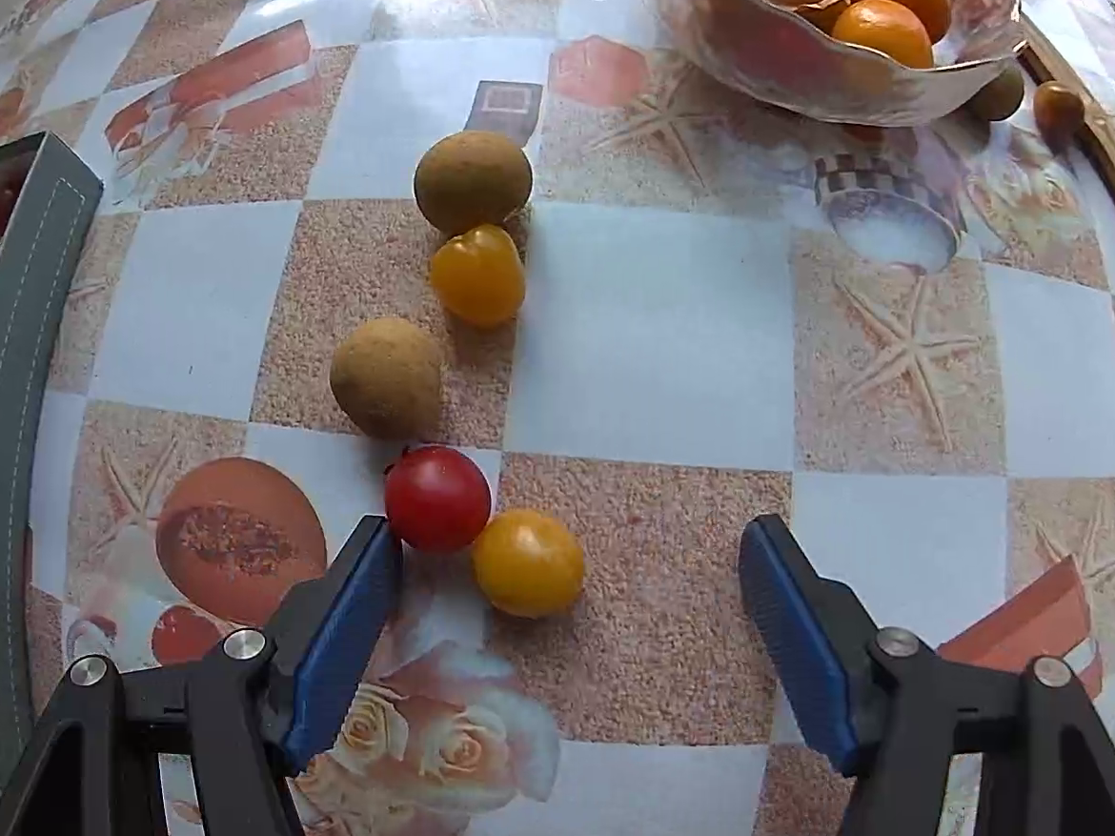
| the red tomato near (437,497) est. width (millimeters) | 22 |
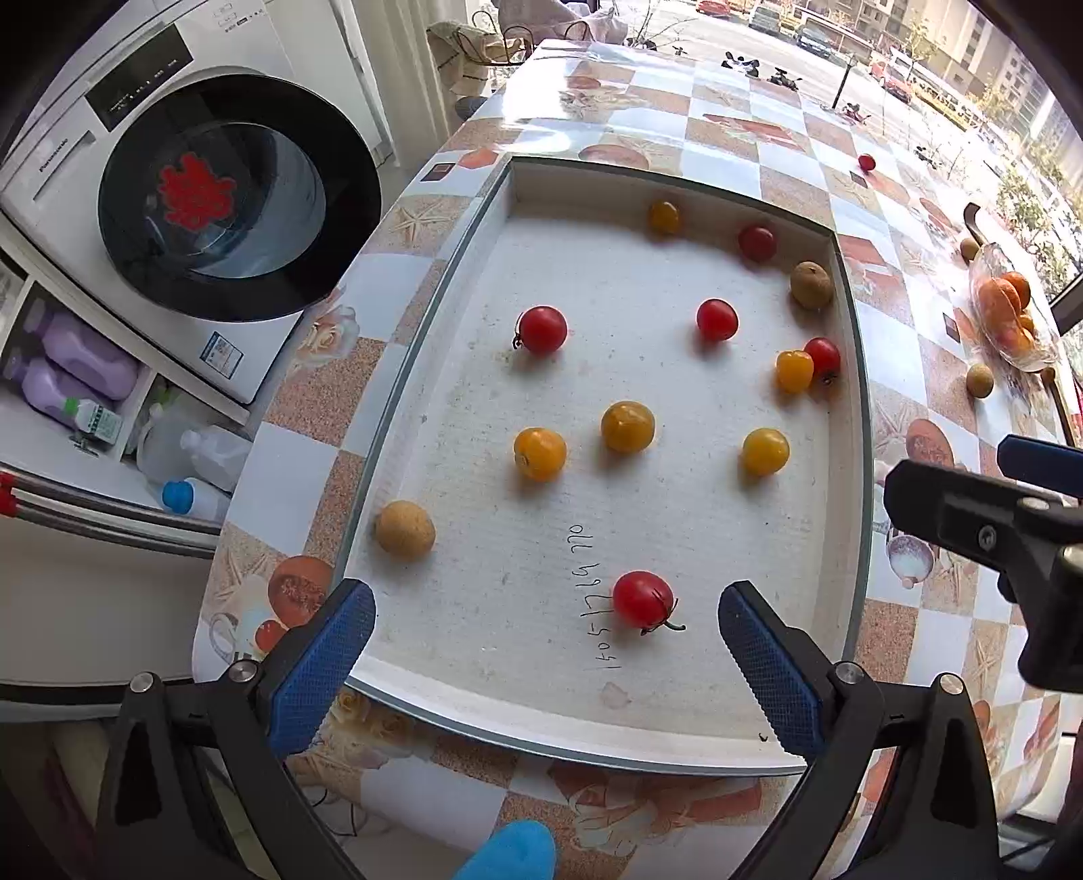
| the yellow tomato near (539,447) est. width (millimeters) | 21 |
